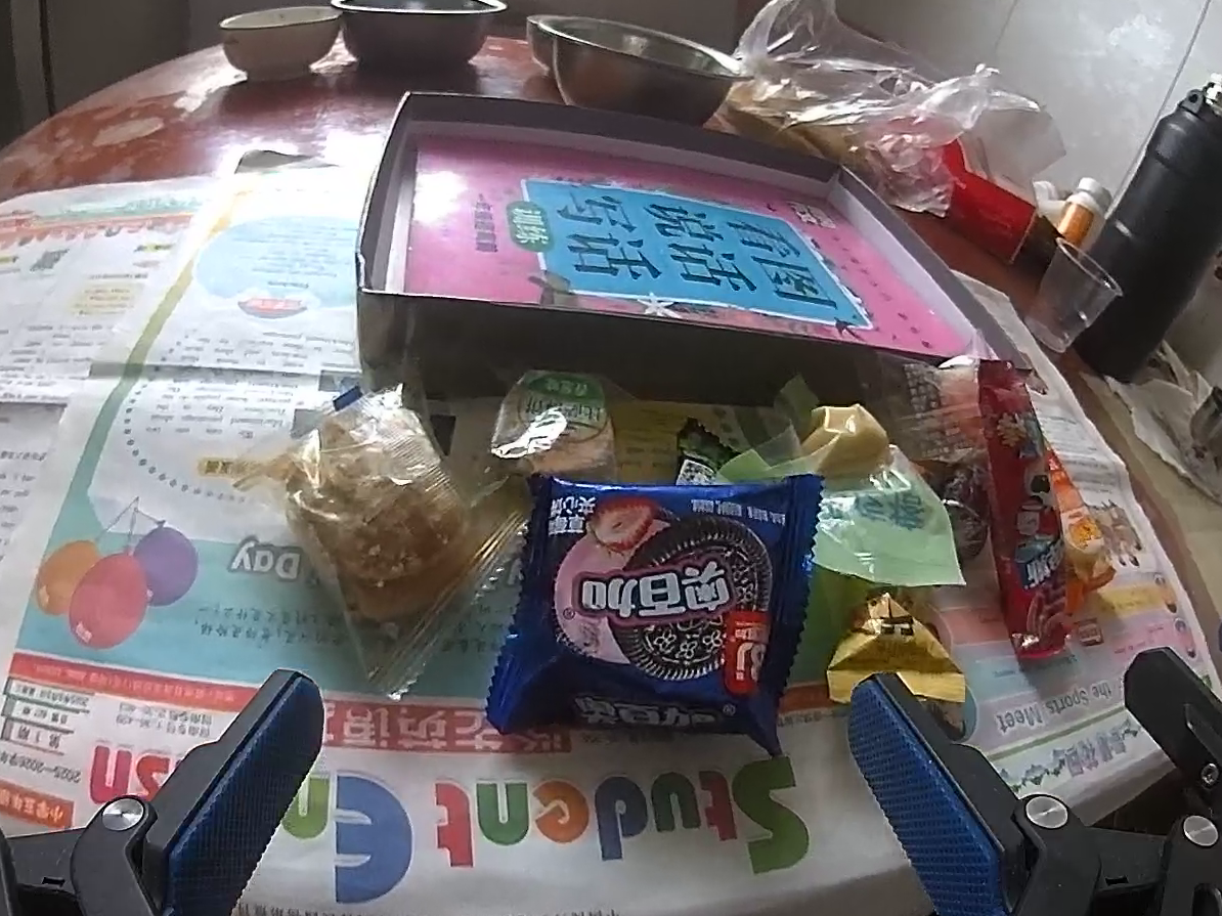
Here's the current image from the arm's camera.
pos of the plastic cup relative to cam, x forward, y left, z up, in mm 348, -355, 151
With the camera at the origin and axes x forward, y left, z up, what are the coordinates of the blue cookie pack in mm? 140, -15, -26
